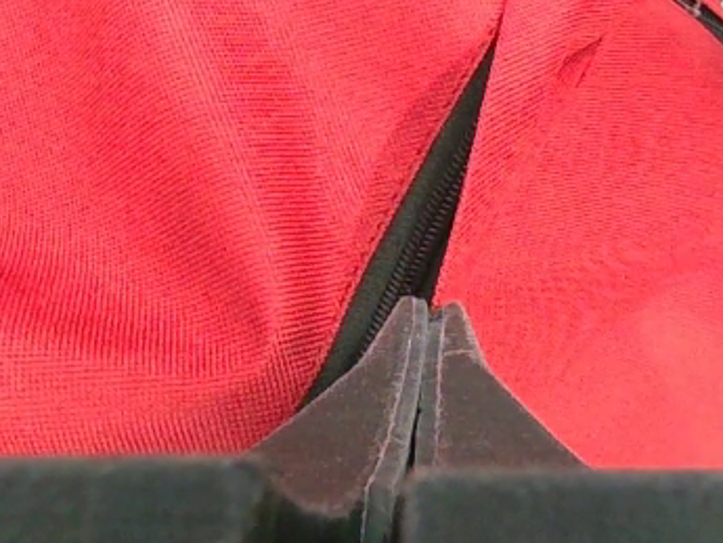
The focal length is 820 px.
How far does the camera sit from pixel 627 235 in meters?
0.243

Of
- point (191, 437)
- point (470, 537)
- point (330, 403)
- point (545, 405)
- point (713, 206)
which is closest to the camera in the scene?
point (470, 537)

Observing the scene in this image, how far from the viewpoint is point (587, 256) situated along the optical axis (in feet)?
0.777

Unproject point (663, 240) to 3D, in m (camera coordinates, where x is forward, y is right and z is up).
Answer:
(0.249, 0.095, 0.010)

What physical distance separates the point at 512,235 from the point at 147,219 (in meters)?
0.094

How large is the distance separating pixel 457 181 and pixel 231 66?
0.197ft

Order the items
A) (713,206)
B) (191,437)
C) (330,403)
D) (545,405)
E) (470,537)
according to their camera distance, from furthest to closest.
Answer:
(713,206) → (545,405) → (191,437) → (330,403) → (470,537)

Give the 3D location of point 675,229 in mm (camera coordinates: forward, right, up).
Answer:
(250, 100, 13)

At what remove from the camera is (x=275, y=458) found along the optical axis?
81 mm

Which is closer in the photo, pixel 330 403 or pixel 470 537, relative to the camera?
pixel 470 537

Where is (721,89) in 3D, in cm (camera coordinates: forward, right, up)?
(26.1, 12.1, 6.1)

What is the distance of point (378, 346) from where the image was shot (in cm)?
11.9

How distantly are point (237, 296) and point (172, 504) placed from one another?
0.153m

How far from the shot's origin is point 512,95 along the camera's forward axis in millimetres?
206

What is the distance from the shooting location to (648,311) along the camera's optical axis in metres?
0.248

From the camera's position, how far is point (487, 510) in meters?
0.033

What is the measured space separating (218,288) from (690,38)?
0.572 ft

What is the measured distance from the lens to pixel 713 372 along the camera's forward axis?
25.6 centimetres

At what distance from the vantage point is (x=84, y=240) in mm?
189

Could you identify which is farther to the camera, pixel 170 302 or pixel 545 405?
pixel 545 405

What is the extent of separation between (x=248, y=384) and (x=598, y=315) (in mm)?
111

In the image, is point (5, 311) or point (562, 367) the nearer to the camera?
point (5, 311)
